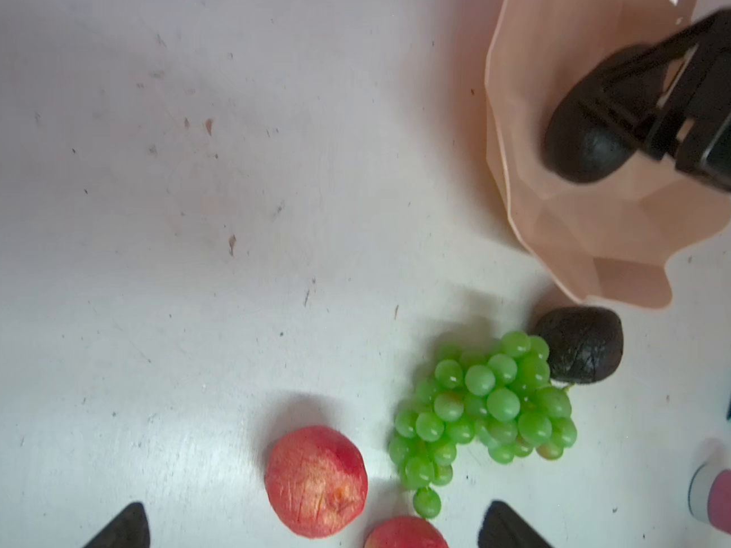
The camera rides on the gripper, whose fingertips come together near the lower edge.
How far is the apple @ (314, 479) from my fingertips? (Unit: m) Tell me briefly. Distance from the fingertips to the apple @ (314, 479): 0.116 meters.
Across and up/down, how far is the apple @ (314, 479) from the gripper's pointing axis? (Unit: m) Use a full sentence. It's 0.003 meters right and 0.080 meters down.
